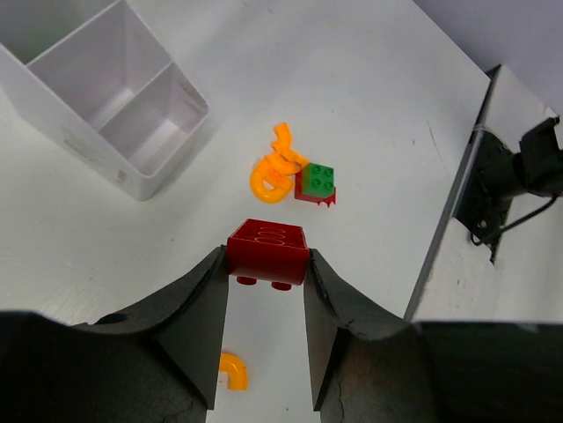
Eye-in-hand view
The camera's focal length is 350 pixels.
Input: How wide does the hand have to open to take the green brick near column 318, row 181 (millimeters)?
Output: Approx. 35 millimeters.
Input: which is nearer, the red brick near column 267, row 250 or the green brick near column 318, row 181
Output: The red brick.
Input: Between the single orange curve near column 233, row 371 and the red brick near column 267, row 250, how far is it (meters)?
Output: Approx. 0.236 meters.
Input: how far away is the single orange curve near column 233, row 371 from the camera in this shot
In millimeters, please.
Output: Approx. 326 millimeters.
